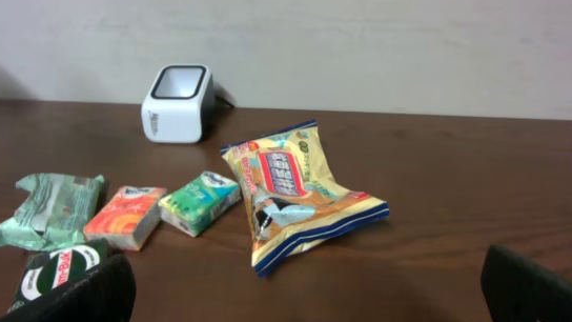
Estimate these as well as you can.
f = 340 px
Does the small green packet at (x=198, y=202) appear on the right-hand side relative to the gripper?
No.
Is the teal packet at (x=44, y=228) left or right of the gripper, and by how much? No need to be exact. Tell me briefly.
Close to 235 millimetres left.
Tell me the gap between the fingertips and the yellow chip bag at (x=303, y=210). No need to be exact. Tell me briefly.
198 millimetres, roughly.
